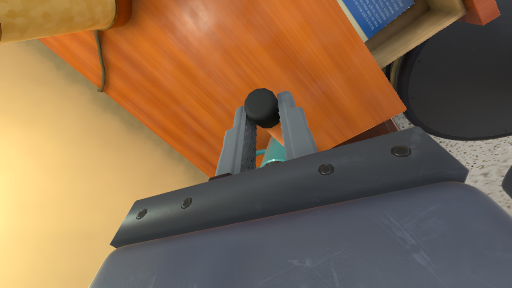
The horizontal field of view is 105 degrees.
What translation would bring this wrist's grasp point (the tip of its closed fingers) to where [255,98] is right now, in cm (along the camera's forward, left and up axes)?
(-2.1, 0.8, 0.4)

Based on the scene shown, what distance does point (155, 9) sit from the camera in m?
0.321

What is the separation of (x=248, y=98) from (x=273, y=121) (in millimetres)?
24

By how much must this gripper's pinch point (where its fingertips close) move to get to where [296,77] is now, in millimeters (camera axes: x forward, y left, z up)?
(179, -61, 86)

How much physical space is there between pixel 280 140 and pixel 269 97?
0.299ft

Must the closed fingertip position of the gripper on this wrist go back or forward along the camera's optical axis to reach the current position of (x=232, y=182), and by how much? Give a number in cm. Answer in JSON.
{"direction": "back", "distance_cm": 8.2}

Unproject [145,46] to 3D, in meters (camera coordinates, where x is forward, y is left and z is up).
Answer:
(0.363, 0.205, 0.181)

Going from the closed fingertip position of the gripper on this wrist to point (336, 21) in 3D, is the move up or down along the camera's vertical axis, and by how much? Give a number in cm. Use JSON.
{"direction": "up", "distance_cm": 14.5}

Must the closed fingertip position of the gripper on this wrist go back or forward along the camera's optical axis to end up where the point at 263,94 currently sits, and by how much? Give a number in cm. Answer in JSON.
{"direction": "back", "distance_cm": 2.2}

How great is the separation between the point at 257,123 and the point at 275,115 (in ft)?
0.048

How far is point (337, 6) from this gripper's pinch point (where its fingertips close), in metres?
0.219

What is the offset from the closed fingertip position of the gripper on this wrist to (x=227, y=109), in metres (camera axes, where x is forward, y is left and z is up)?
(0.249, 0.066, 0.044)

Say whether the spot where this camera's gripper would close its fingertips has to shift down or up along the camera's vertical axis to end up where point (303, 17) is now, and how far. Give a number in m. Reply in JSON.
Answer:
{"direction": "up", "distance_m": 0.154}

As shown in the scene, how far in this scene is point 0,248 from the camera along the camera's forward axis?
28.6 centimetres

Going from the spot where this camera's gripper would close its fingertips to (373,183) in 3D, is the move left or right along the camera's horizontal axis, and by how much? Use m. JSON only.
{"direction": "right", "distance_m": 0.023}

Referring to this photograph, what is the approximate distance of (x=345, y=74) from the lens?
1.024 feet

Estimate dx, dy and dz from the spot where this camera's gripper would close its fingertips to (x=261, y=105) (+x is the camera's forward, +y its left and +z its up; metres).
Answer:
(-0.023, 0.004, -0.001)

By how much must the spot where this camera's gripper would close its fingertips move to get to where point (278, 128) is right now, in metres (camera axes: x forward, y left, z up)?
(0.015, -0.011, -0.013)

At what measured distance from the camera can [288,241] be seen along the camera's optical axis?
0.155ft

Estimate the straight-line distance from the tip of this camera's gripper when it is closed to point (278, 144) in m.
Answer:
0.211
